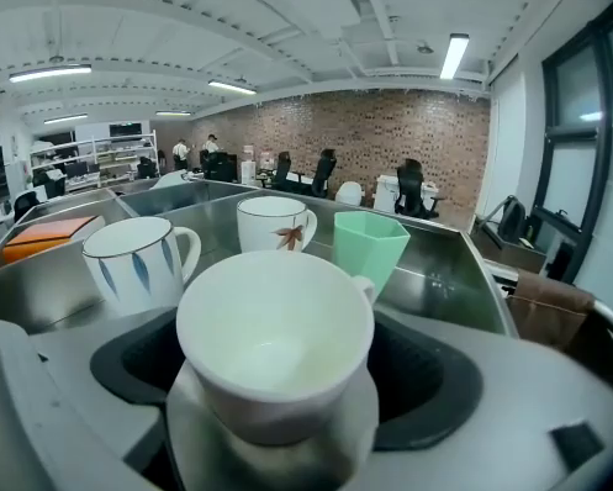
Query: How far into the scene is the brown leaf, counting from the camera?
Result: 0.2 meters
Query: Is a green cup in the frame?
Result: yep
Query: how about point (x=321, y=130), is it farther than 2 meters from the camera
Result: yep
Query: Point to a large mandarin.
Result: I can't answer that: there isn't a large mandarin in the photo.
